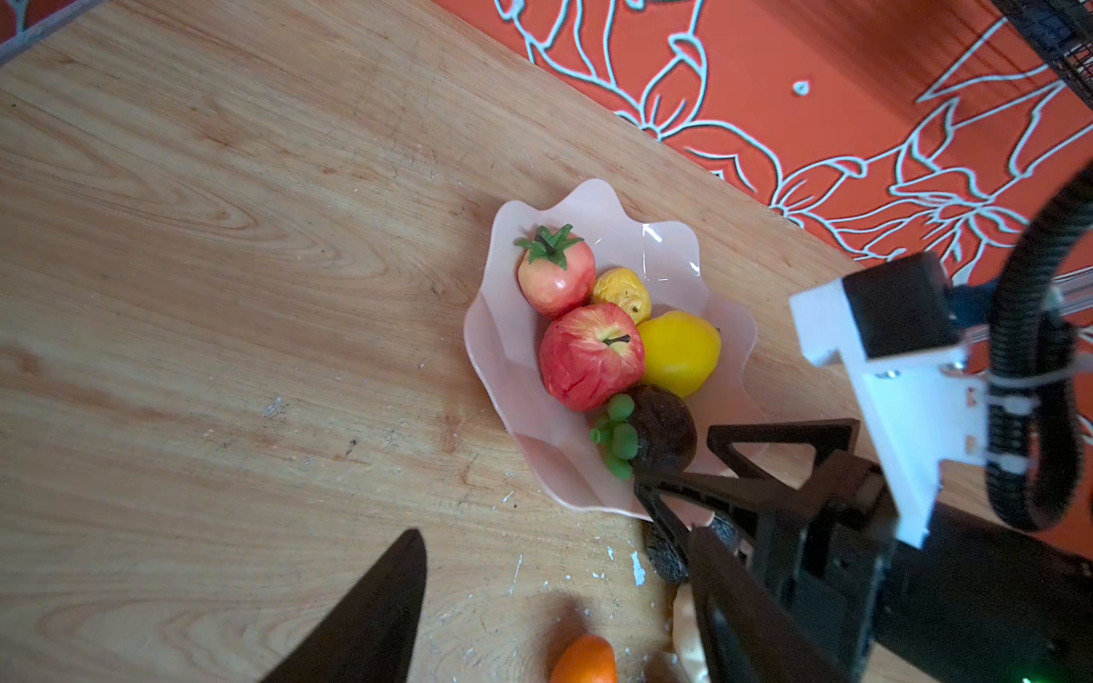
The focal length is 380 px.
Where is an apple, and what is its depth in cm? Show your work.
Pixel: (590, 349)
Edges: (566, 314), (612, 394)
Size in pixels = sqrt((612 - 566)**2 + (394 - 314)**2) = 92 px
Actual size ~ 5.9 cm
Depth = focal length * actual size / size in pixels = 380 * 5.9 / 92 = 24.4 cm
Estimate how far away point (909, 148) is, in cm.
49.2
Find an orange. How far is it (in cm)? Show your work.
Pixel: (594, 660)
Edges: (560, 658), (614, 658)
Size in pixels = 614 - 560 = 54 px
Actual size ~ 3.1 cm
Depth = focal length * actual size / size in pixels = 380 * 3.1 / 54 = 21.8 cm
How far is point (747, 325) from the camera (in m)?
0.334
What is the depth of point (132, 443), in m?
0.195
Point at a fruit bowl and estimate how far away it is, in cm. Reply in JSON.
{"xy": [654, 250], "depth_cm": 35.3}
